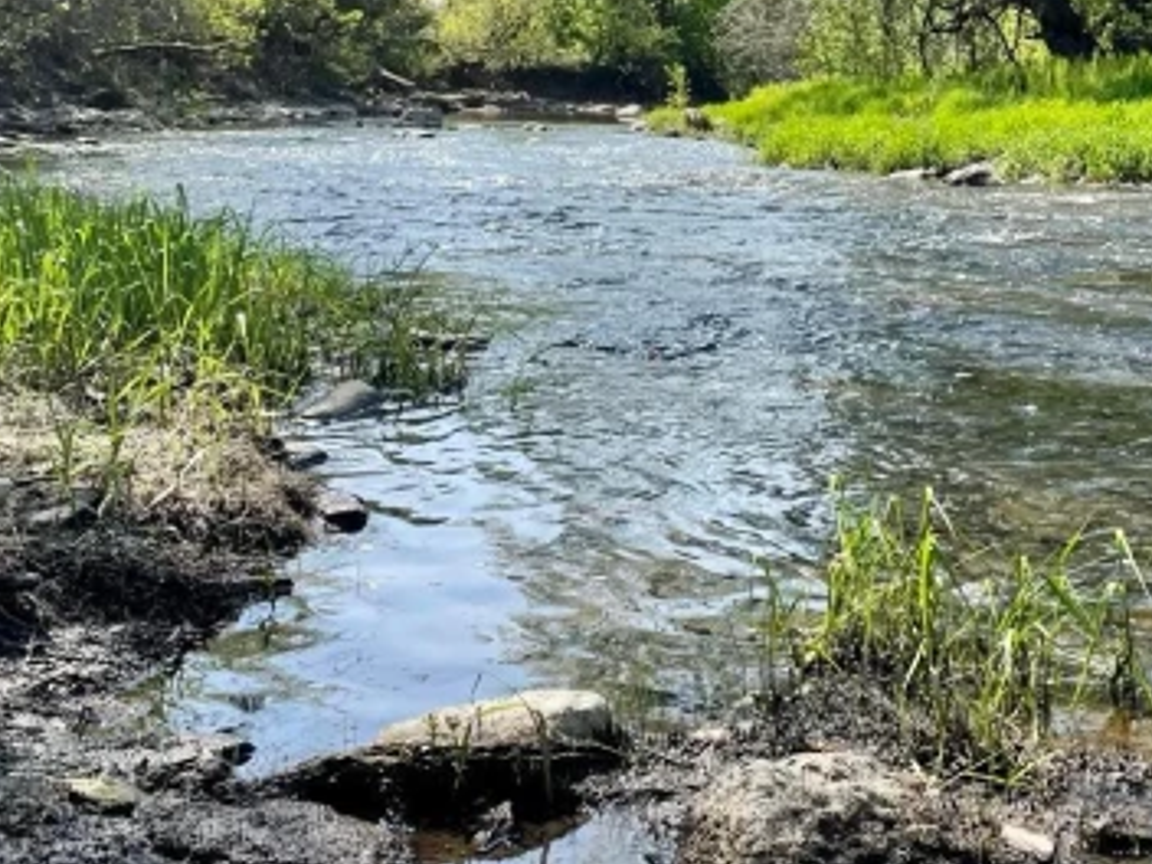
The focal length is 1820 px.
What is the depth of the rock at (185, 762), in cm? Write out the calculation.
Opposite edges: (133, 771), (253, 754)
Physical size ≈ 29.6 cm
Apparent size = √((253 - 133)² + (771 - 754)²) = 121 px
Distance = focal length × physical size / apparent size = 1820 × 29.6 / 121 = 445.2 cm
